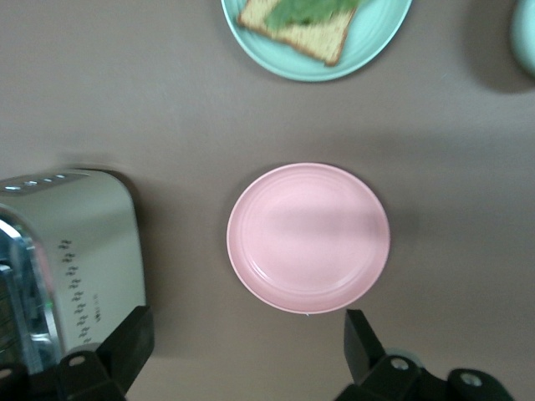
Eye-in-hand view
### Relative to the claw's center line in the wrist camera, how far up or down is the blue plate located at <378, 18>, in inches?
up 9.6 inches

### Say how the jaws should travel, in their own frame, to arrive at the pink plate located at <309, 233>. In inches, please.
right 2.4 inches / up 0.1 inches / forward 10.1 inches

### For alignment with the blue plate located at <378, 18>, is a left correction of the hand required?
no

